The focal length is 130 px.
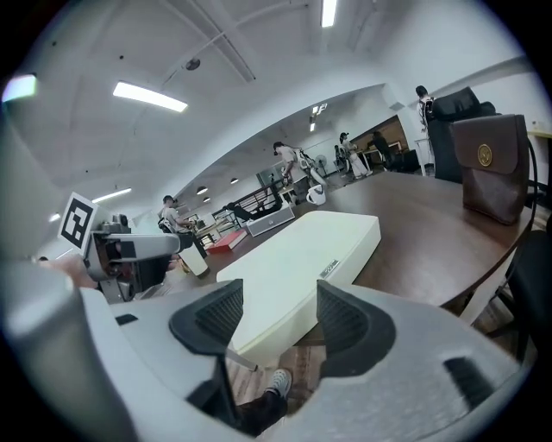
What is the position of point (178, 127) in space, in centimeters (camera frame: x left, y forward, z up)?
(259.3, 249.7, 232.3)

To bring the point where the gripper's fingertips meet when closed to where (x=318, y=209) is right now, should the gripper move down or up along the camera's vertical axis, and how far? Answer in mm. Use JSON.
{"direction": "up", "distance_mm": 86}

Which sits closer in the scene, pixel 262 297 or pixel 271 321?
pixel 271 321

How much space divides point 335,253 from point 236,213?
2.432m

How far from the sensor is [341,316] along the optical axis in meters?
0.073

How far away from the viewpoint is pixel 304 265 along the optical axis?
0.202 metres

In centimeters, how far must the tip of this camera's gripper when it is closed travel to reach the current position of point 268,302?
8.7

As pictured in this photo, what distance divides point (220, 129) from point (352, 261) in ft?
11.597

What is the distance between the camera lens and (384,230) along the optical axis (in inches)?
9.92

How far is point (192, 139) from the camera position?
2.725 m

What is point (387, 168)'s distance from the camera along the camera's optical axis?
2175 millimetres

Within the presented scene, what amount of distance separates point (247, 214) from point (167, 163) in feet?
10.152

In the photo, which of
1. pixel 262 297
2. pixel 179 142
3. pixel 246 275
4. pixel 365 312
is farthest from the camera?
pixel 179 142

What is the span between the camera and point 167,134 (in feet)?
8.318

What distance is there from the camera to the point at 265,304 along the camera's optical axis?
16.0cm

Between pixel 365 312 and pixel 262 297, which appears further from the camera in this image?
pixel 262 297

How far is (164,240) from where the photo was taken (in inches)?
5.13

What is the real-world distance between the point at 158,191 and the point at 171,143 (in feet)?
5.737

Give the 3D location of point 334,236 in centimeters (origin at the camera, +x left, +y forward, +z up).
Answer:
(-10.9, 23.6, -3.8)

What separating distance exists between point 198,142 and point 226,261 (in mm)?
3536

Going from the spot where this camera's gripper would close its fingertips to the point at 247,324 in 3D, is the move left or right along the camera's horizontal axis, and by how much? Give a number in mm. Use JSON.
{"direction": "left", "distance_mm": 32}

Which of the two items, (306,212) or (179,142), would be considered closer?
(306,212)

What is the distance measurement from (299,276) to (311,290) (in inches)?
1.40

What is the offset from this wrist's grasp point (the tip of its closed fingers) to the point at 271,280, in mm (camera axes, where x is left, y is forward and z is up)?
(3, 96, -55)

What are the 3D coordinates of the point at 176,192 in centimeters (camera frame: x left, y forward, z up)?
(311.7, 338.4, 74.4)

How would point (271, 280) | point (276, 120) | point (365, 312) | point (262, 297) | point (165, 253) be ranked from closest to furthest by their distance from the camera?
1. point (365, 312)
2. point (165, 253)
3. point (262, 297)
4. point (271, 280)
5. point (276, 120)

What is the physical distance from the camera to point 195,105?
89.48 inches
